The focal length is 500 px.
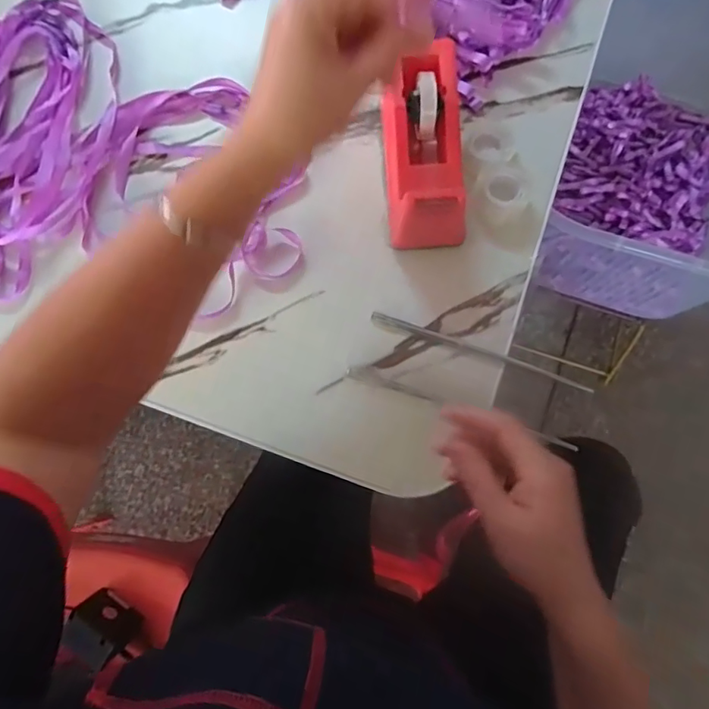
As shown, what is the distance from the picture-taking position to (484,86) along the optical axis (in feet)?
1.484

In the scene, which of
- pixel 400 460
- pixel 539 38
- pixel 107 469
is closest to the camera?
pixel 400 460

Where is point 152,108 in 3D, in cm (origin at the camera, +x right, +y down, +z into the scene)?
(-18.4, -22.6, 45.3)

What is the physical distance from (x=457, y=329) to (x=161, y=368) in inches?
9.00

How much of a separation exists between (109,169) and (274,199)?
15.2cm

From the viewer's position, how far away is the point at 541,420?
1150 mm

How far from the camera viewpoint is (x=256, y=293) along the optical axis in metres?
0.417

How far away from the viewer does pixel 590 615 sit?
28.2cm

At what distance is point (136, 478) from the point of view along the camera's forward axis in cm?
111.9

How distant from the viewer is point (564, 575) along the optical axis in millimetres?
286

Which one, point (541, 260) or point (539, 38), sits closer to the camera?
point (539, 38)

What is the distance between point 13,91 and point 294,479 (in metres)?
0.467

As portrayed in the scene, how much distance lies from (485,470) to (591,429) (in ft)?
2.998

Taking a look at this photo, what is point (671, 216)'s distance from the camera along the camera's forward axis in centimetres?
78.3

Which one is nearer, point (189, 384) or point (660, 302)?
point (189, 384)

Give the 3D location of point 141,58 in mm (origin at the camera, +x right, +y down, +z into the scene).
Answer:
(-202, -282, 469)

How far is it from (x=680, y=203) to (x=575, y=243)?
0.569ft

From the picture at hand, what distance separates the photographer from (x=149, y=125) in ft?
1.479

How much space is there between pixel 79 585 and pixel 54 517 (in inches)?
24.26

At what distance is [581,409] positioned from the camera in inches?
43.90

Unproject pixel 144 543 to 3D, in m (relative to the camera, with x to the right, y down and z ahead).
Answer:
(-0.331, 0.296, 0.806)

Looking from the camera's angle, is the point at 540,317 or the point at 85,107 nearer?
the point at 85,107

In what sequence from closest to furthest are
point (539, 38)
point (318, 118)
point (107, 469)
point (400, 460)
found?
point (318, 118), point (400, 460), point (539, 38), point (107, 469)
